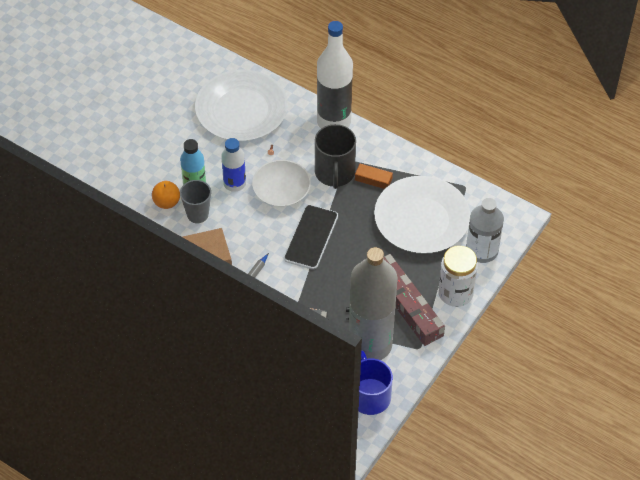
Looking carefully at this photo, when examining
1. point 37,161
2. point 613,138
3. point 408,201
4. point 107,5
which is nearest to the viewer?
point 37,161

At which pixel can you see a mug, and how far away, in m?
[374,386], 3.069 m

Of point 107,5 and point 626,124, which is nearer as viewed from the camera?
point 107,5

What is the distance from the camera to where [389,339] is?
3069 mm

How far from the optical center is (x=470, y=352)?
4.221 meters

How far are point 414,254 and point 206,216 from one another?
1.457 feet

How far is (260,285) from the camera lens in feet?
8.323

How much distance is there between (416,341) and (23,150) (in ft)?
2.957

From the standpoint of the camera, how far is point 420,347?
312.5 cm

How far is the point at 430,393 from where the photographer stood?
4.147 metres

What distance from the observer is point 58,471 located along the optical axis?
12.505 ft

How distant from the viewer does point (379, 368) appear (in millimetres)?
3038

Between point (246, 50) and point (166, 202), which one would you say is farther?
point (246, 50)

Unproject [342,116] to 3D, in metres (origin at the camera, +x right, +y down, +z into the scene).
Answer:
(0.049, -0.268, 3.404)

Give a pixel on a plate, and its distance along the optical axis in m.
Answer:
[422, 214], 3.311 m

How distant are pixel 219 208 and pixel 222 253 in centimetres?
13.9

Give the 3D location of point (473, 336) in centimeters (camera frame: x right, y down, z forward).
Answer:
(41.6, 26.2, 425.0)

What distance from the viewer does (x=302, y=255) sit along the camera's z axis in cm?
324.4

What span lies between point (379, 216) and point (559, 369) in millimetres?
1113
